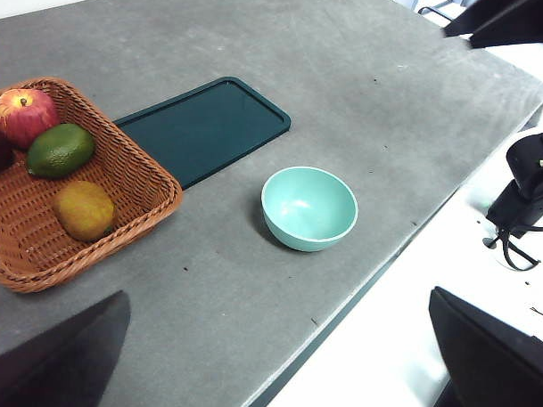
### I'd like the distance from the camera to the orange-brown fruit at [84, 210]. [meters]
0.435

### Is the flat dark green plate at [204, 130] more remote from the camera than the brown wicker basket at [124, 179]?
yes

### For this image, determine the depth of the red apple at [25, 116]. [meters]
0.488

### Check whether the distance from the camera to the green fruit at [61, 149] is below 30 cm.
no

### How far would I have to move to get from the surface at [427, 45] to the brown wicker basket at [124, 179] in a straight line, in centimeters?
76.1

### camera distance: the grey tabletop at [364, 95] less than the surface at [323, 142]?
no

